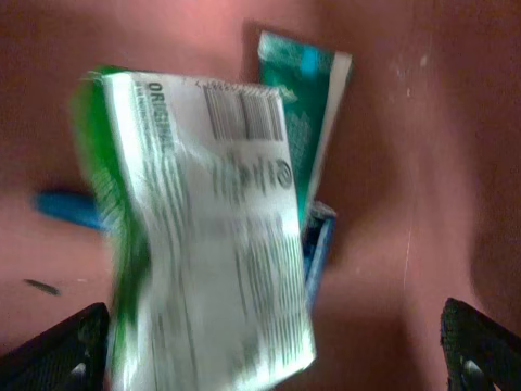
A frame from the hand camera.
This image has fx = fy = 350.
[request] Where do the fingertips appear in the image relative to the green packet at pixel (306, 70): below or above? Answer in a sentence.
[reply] The fingertips appear below the green packet at pixel (306, 70) in the image.
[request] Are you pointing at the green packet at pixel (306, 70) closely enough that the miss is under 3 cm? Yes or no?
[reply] no
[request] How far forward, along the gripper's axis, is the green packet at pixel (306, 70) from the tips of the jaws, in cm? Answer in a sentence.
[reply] The axial distance from the jaws to the green packet at pixel (306, 70) is 7.3 cm.
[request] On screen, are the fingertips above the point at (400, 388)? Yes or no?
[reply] Yes.
